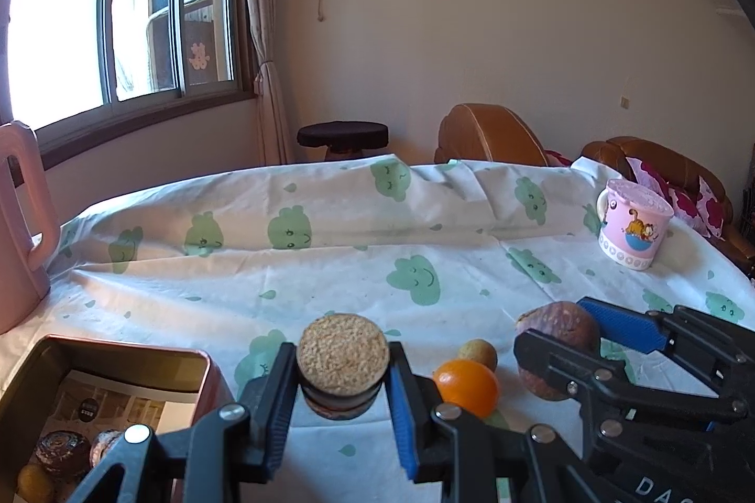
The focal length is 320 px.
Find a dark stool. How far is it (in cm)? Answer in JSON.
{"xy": [343, 135], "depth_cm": 183.1}
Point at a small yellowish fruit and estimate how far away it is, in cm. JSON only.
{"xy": [478, 355], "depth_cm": 16.9}
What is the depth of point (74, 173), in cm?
82.6
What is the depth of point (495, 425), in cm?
15.0
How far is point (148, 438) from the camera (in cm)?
6.2
